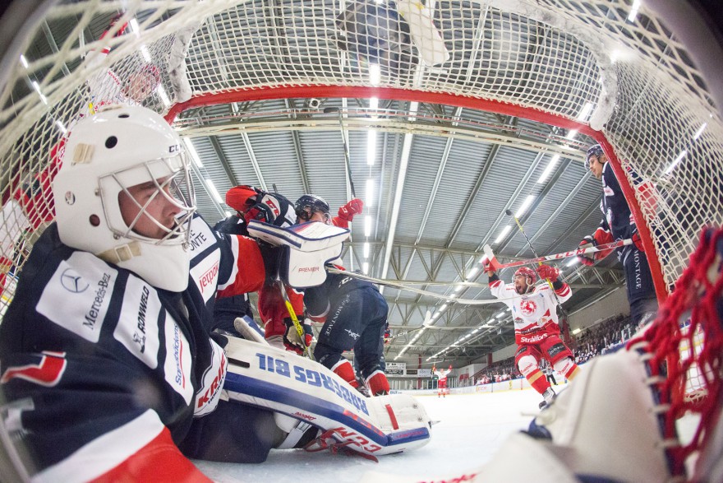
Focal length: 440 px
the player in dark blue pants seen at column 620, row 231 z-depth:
3.46 m
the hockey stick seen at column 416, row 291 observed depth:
2.93 m
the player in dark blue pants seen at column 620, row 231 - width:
0.48 m
